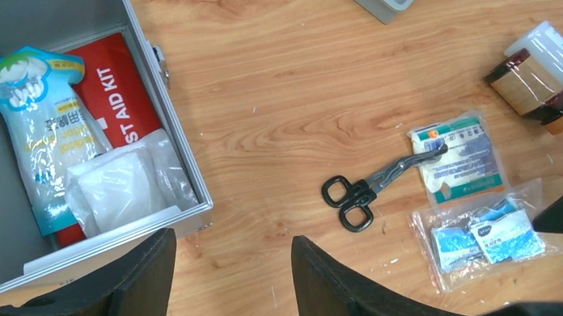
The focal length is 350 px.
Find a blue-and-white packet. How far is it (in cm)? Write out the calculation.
Position in the image: (42, 119)
Edge pixels: (14, 150), (92, 120)
Size in pixels = sqrt((92 - 14)**2 + (150 - 120)**2) = 84 px
Real size ~ 7.5 cm
Distance from the camera = focal length * real size / size in pixels = 350 * 7.5 / 84 = 31.2 cm
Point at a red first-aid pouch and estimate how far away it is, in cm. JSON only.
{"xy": [119, 94], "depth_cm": 35.1}
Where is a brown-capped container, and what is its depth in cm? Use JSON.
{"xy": [531, 78], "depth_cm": 37.0}
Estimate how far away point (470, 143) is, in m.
0.377
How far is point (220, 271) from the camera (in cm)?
35.0
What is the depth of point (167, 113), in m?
0.262
